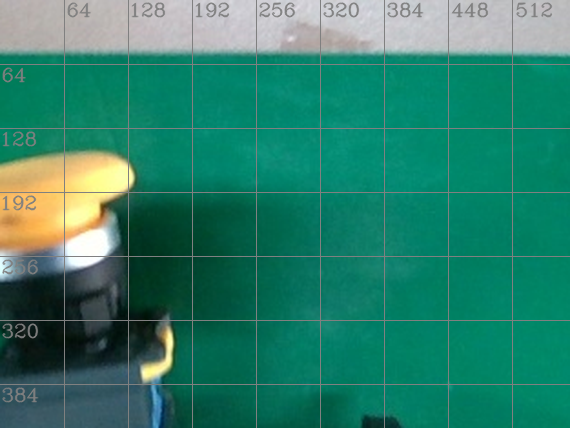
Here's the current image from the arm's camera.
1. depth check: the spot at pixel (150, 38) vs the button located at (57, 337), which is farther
spot at pixel (150, 38)
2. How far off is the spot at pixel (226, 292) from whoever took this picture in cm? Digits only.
16.0
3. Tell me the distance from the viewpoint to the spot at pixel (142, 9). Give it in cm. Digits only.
21.7
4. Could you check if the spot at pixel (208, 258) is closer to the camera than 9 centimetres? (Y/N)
N
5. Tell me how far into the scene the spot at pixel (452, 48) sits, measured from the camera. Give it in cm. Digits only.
22.9
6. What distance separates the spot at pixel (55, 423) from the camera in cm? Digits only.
12.5
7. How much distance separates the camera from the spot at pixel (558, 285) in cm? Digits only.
16.8
